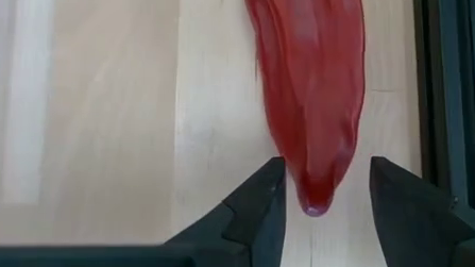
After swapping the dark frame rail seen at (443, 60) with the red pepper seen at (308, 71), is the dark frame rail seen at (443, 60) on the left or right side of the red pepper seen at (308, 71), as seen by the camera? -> Left.
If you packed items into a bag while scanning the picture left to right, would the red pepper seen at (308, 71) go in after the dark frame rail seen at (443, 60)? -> No.
